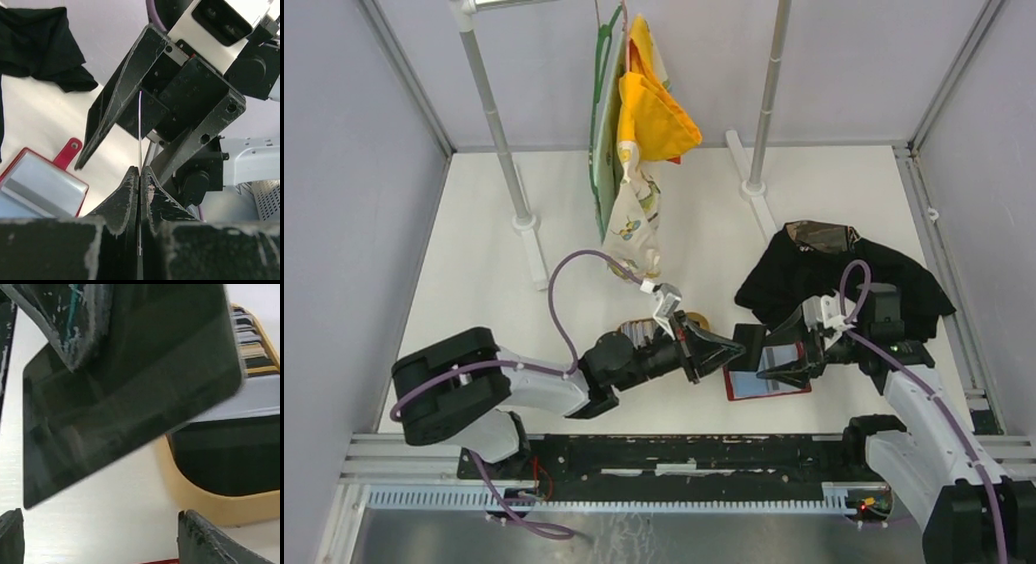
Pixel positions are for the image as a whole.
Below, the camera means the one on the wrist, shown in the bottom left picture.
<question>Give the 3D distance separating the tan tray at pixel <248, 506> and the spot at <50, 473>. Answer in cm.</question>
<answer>18.2</answer>
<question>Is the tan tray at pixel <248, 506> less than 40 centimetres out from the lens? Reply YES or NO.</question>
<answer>YES</answer>
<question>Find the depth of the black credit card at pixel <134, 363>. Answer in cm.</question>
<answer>11.2</answer>
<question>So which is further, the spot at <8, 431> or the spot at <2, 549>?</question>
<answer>spot at <8, 431></answer>
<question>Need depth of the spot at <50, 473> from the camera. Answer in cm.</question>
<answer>12.3</answer>
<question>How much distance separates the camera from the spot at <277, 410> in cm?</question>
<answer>32.1</answer>
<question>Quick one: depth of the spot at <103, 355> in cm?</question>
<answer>12.2</answer>
